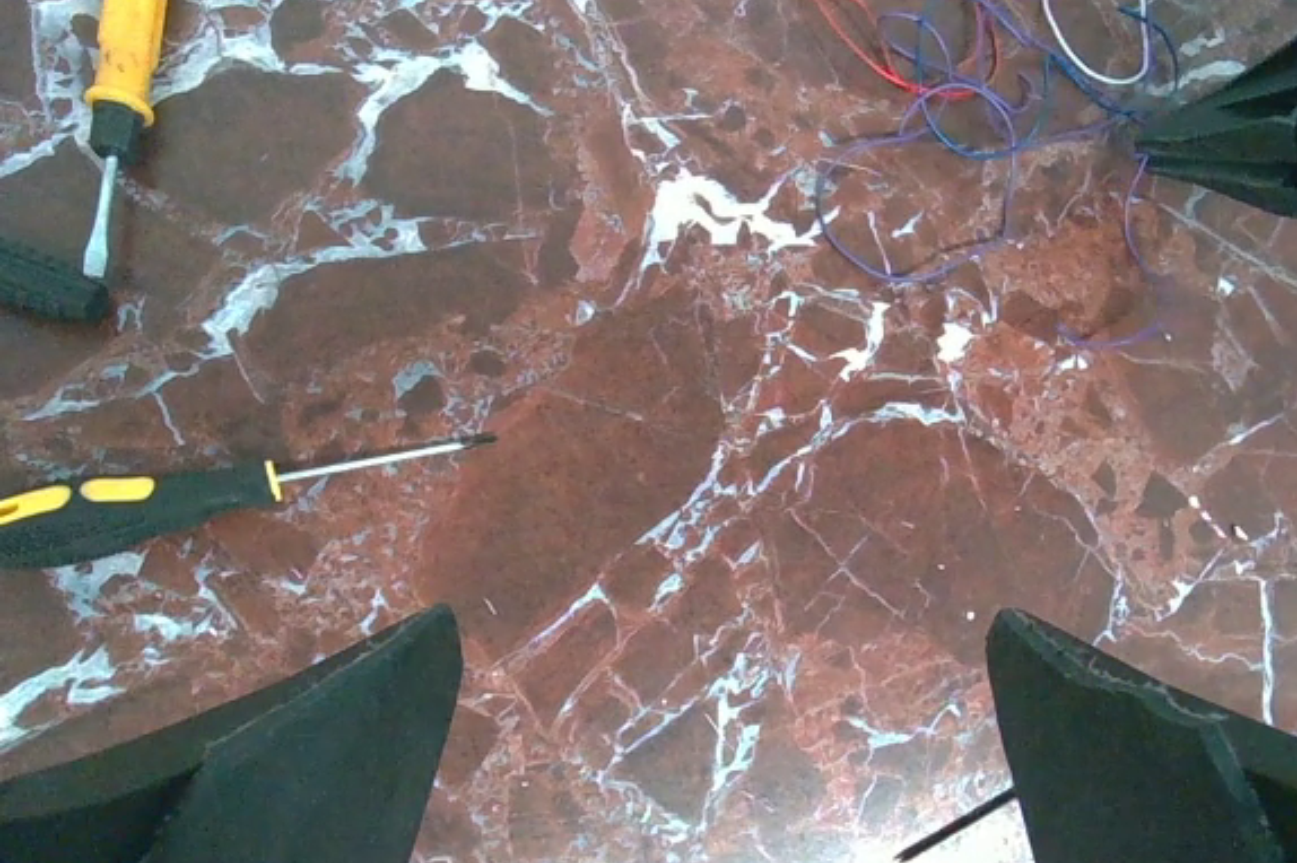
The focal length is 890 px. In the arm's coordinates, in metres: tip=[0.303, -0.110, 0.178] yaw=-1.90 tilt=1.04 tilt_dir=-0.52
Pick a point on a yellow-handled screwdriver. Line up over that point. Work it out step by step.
Yellow-handled screwdriver: at (132, 5)
Where the gripper would land: (550, 626)
Offset right in the image: about -0.148 m
Offset up in the image: about 0.208 m
Image right, in the arm's axes = (cos(yaw), sin(yaw)) = (cos(-1.90), sin(-1.90)) = (-0.323, -0.946)
Image up, in the arm's axes = (-sin(yaw), cos(yaw)) = (0.946, -0.323)
Move = offset right * image right + offset up * image up = -0.148 * (-0.323, -0.946) + 0.208 * (0.946, -0.323) = (0.245, 0.073) m
Goal = tip + move = (0.303, -0.110) + (0.245, 0.073) = (0.548, -0.037) m
Distance to move = sqrt(0.245^2 + 0.073^2) = 0.256 m
Lined up to begin with (within 0.02 m)? 0.256 >= 0.02, so no
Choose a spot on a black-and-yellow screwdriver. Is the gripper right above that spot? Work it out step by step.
Black-and-yellow screwdriver: at (57, 525)
Where the gripper would land: (550, 626)
Offset right in the image: about -0.150 m
Offset up in the image: about 0.029 m
Image right, in the arm's axes = (cos(yaw), sin(yaw)) = (cos(-1.90), sin(-1.90)) = (-0.323, -0.946)
Image up, in the arm's axes = (-sin(yaw), cos(yaw)) = (0.946, -0.323)
Move = offset right * image right + offset up * image up = -0.150 * (-0.323, -0.946) + 0.029 * (0.946, -0.323) = (0.076, 0.133) m
Goal = tip + move = (0.303, -0.110) + (0.076, 0.133) = (0.379, 0.023) m
Distance to move = sqrt(0.076^2 + 0.133^2) = 0.153 m
Lined up (within 0.02 m)? 0.153 >= 0.02, so no
